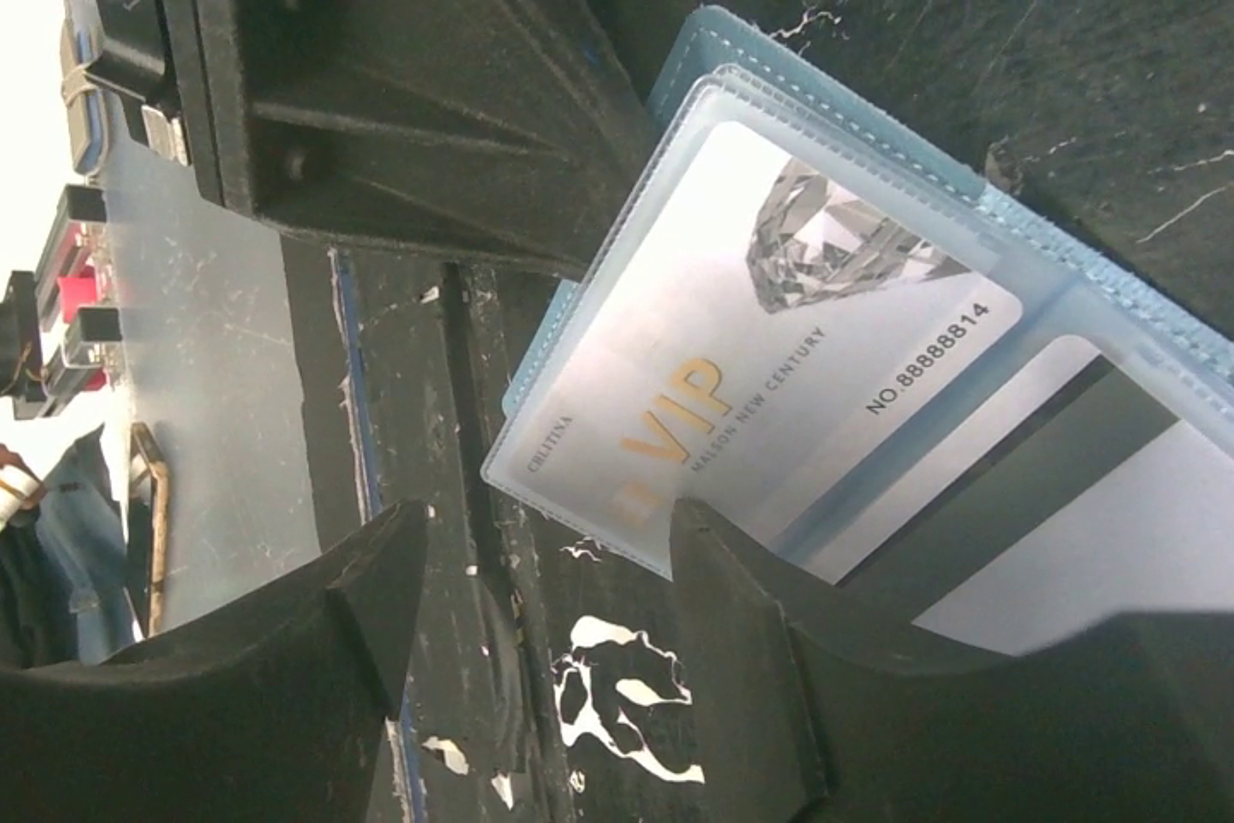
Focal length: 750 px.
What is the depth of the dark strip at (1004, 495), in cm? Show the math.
True size ≈ 1.3 cm
Opposite edges: (977, 462), (1031, 528)
Size in the image = √((1031 - 977)² + (528 - 462)²) = 85 px
Depth = focal length × true size / size in the image = 750 × 1.3 / 85 = 11.5 cm
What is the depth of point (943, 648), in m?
0.071
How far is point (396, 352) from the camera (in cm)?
27.9
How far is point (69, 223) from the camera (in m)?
0.656
